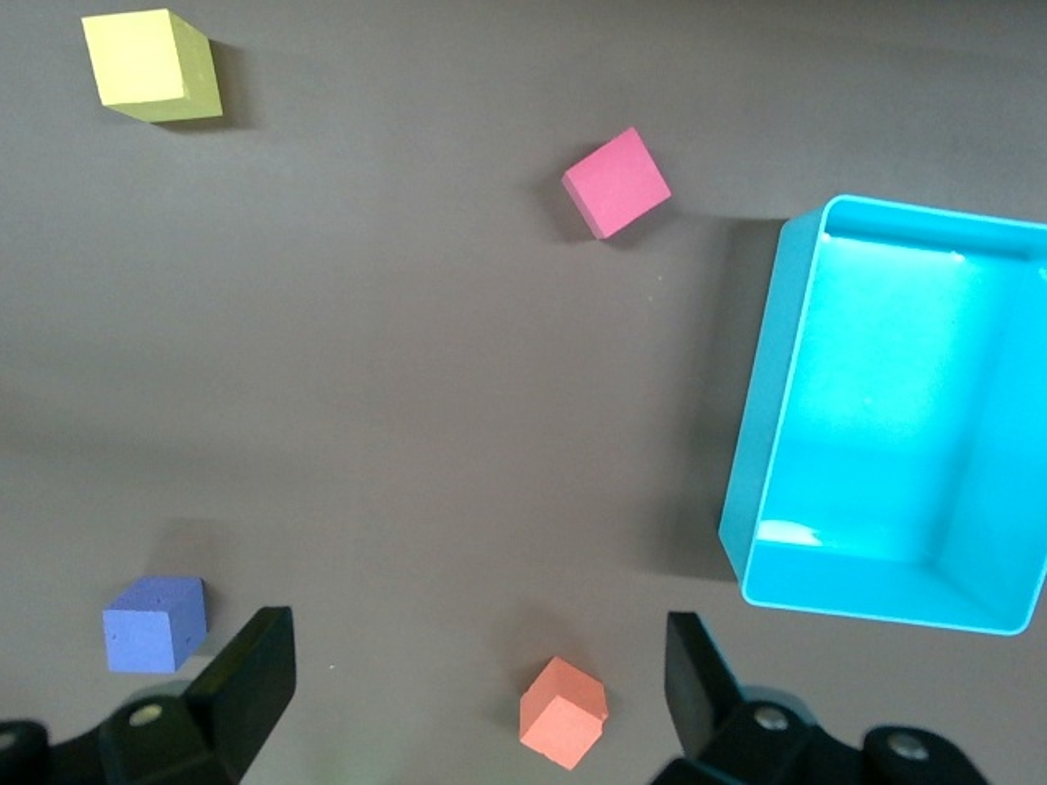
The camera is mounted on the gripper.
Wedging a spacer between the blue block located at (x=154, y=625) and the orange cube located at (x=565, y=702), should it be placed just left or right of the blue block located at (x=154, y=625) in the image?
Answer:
right
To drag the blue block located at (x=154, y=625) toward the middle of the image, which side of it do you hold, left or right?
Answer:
right
